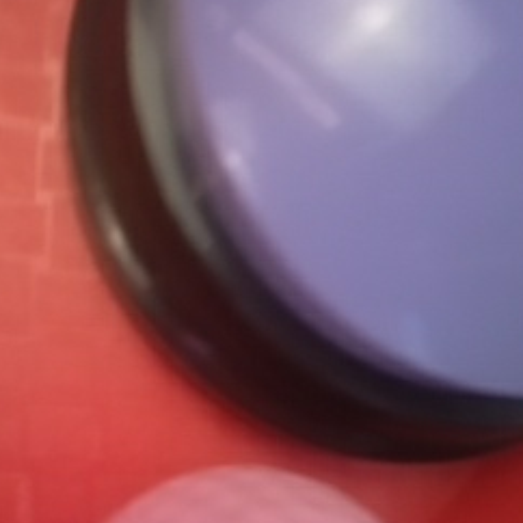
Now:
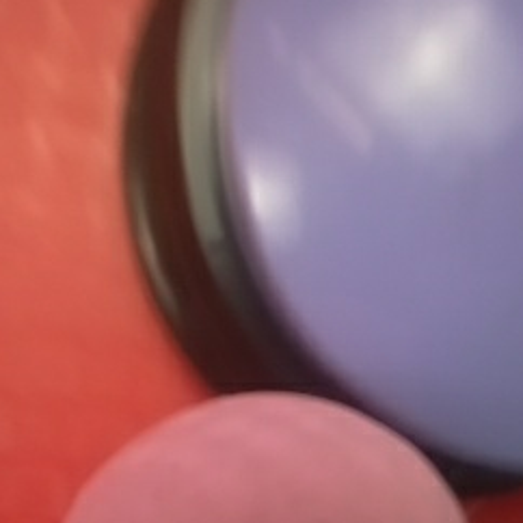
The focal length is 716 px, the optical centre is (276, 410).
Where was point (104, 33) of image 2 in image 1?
[40, 14]
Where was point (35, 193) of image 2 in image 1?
out of view
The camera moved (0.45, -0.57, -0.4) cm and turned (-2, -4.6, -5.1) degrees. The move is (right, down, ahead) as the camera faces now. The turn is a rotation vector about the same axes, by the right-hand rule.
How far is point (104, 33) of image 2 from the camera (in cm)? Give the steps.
Same point in image 1: (40, 14)
Lens distortion: too large to triangulate
Estimated depth ≈ 9.1 cm
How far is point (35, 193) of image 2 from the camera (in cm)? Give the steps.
Same point in image 1: out of view, so can't triangulate
Estimated depth ≈ 9.1 cm
